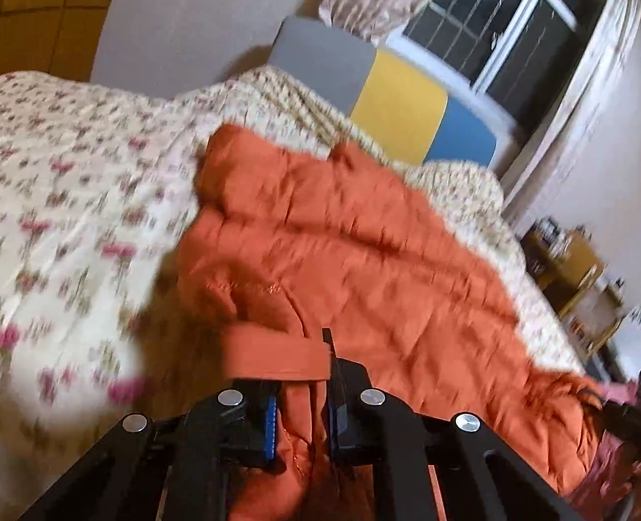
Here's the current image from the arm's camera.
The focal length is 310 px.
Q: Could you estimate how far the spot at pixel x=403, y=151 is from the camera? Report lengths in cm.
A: 122
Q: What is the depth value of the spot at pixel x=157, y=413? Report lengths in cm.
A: 15
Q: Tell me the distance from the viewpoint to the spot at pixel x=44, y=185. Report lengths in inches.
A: 9
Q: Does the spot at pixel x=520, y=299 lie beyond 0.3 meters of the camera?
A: Yes.
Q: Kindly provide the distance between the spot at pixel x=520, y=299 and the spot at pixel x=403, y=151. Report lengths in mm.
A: 805
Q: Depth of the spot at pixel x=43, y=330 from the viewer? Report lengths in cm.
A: 14
